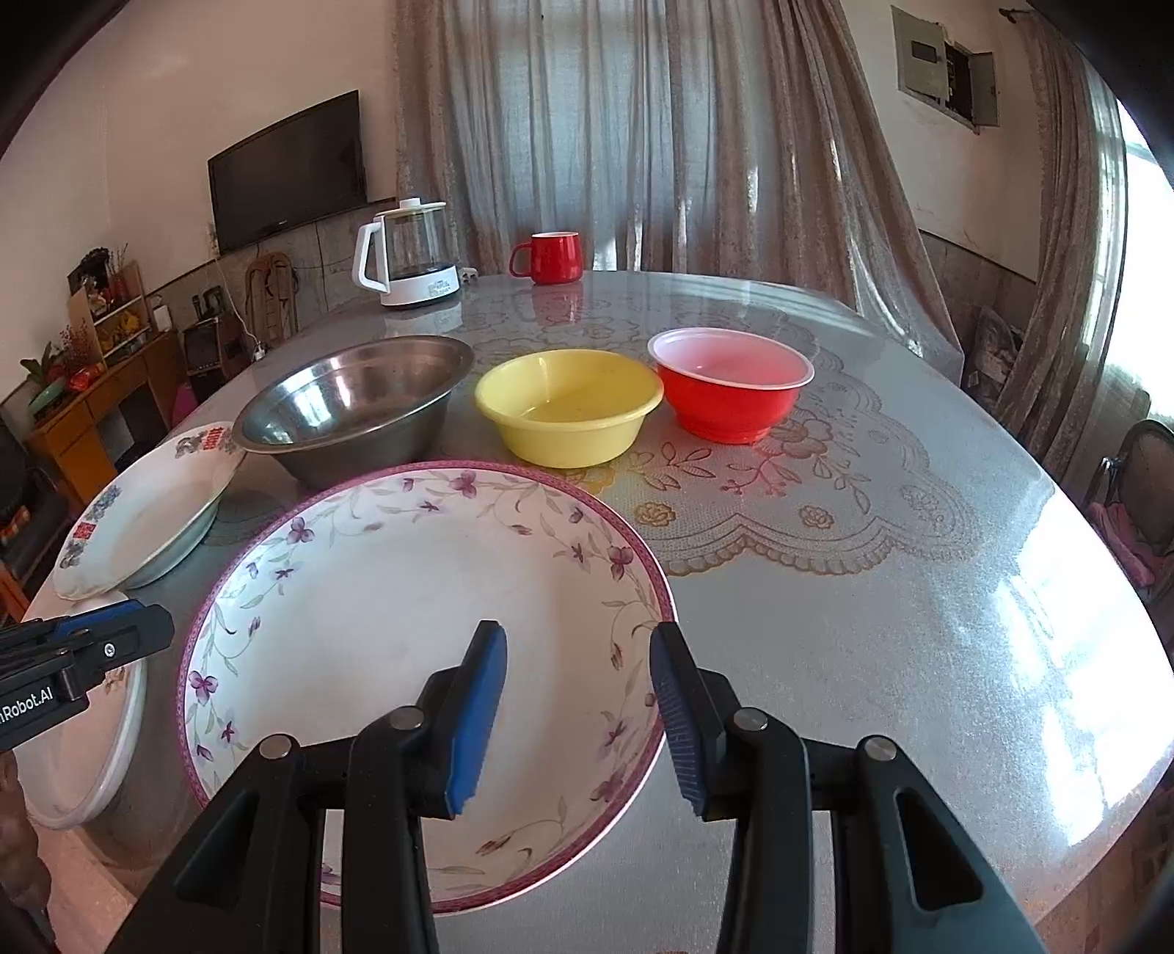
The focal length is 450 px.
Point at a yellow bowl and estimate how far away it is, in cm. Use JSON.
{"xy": [569, 409], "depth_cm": 31.6}
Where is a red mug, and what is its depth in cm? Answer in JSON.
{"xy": [556, 253], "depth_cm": 64.1}
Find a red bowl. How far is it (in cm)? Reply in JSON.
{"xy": [731, 385], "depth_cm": 24.0}
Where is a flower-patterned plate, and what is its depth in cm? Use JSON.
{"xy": [328, 624], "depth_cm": 17.2}
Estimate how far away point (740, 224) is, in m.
1.407
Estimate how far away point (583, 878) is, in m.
0.104
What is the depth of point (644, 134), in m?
1.272
